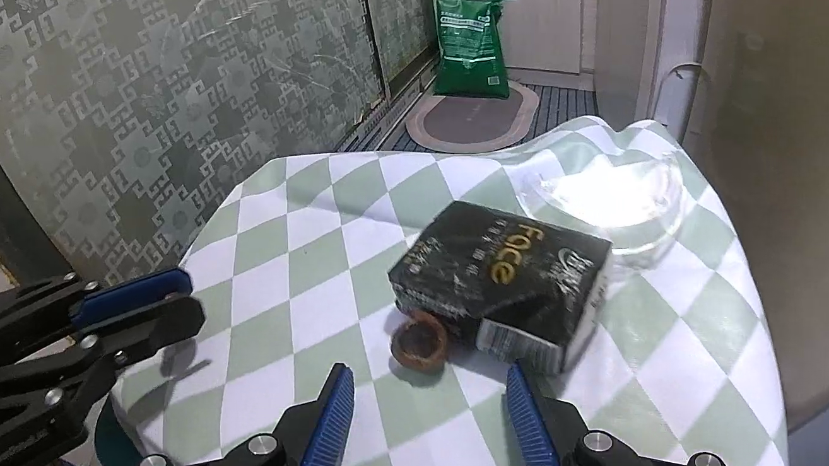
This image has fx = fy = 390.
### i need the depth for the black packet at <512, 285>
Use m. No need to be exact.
It's roughly 0.13 metres from the lens.

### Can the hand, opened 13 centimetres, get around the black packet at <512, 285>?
Yes

